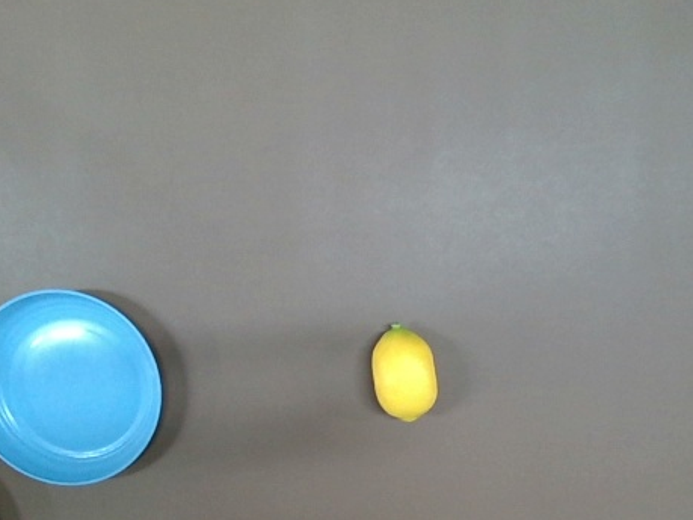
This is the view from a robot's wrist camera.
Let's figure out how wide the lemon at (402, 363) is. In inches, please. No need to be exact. Roughly 2 in
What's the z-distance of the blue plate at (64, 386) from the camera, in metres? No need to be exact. Roughly 0.59 m
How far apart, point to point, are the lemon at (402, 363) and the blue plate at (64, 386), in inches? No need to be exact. Roughly 14 in
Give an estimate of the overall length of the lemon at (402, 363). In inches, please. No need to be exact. Roughly 4 in
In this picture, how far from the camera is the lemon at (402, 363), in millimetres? Roughly 526 mm
